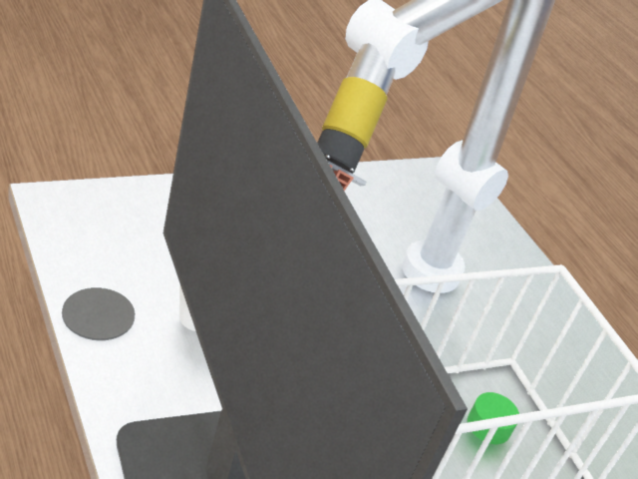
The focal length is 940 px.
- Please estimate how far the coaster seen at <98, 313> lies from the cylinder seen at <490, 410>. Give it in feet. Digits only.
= 1.7
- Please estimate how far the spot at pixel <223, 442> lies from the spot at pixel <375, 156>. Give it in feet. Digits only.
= 7.6
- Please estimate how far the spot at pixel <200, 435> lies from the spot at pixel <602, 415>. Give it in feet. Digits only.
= 1.9
